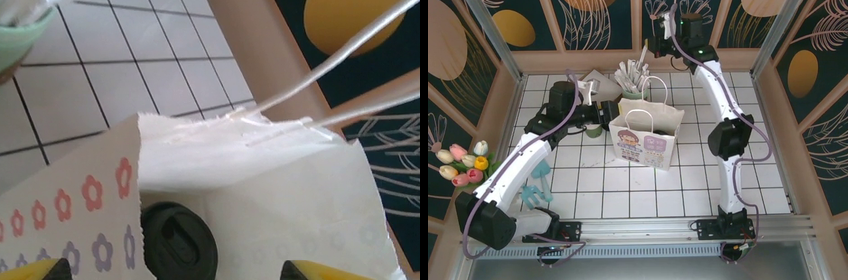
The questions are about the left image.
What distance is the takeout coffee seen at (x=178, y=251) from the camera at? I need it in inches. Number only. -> 11.3
